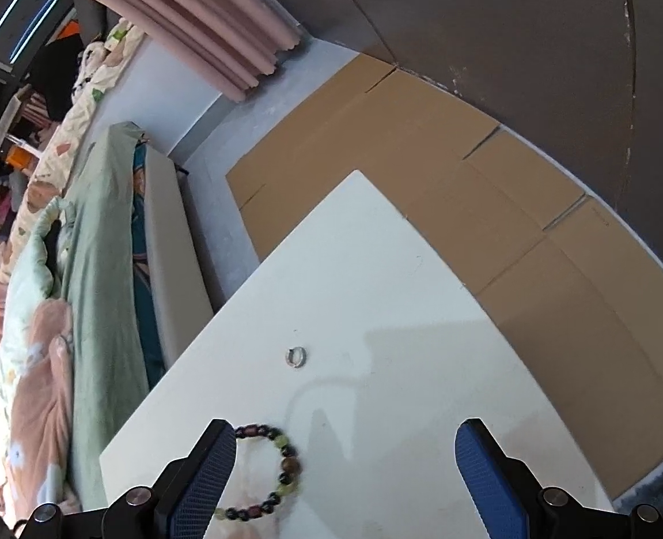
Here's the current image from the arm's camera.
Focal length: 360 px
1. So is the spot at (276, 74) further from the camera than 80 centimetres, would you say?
Yes.
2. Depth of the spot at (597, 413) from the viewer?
Approx. 39.3 centimetres.
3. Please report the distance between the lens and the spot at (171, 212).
Approx. 104.6 centimetres.
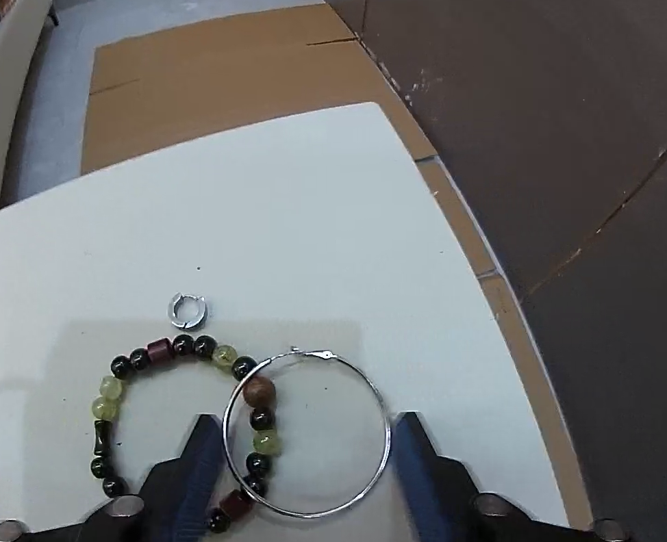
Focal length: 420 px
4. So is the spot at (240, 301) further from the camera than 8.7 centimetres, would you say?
Yes.
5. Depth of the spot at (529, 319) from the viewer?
Approx. 62.0 centimetres.
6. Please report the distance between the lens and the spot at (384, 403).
Approx. 12.4 centimetres.
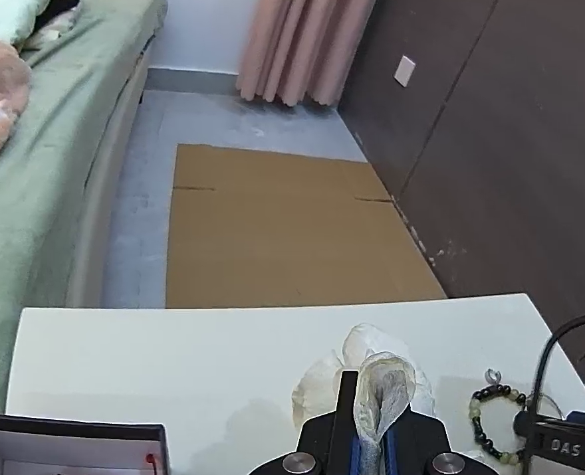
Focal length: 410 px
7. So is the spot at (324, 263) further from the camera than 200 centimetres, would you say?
No.
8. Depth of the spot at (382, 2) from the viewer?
Approx. 137.1 centimetres.
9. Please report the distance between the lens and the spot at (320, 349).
Approx. 26.6 centimetres.
